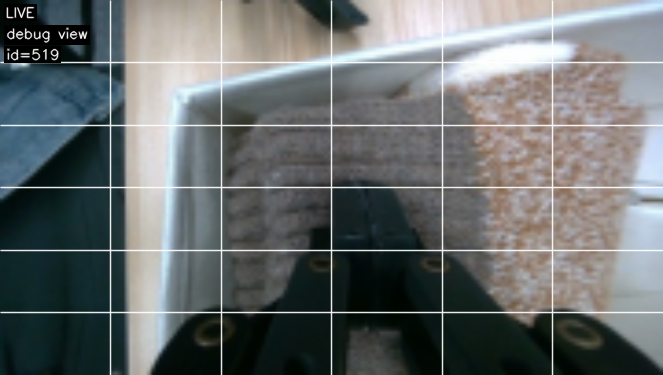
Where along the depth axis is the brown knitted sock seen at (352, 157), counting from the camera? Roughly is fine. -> 11cm
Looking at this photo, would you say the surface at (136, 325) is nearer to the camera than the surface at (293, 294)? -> no
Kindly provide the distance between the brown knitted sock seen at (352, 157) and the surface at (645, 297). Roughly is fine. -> 18cm
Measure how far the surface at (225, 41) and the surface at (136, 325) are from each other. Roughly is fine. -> 19cm
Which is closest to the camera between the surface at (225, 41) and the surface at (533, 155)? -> the surface at (533, 155)
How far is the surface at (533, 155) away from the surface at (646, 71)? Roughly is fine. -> 8cm
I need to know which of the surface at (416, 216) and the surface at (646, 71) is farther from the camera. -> the surface at (646, 71)
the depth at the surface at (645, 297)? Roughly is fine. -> 17cm
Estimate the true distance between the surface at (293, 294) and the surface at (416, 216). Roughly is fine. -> 6cm
